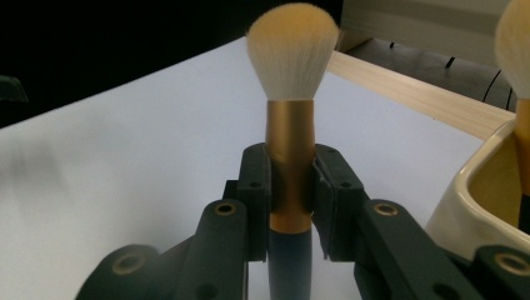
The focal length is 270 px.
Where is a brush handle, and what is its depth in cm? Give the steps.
Pixel: (289, 246)
Opposite edges: (268, 264), (310, 264)
Span in pixels = 310 - 268 = 42 px
Real span ≈ 1.4 cm
Depth = focal length × real span / span in pixels = 270 × 1.4 / 42 = 9.0 cm
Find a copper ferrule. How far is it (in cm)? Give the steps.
Pixel: (289, 139)
Opposite edges: (290, 100), (290, 233)
Span in pixels = 233 - 100 = 133 px
Real span ≈ 4.1 cm
Depth = focal length × real span / span in pixels = 270 × 4.1 / 133 = 8.3 cm
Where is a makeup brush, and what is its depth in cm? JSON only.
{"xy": [513, 34], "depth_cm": 11.8}
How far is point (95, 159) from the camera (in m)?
0.321
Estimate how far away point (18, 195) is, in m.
0.289
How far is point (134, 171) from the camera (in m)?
0.298
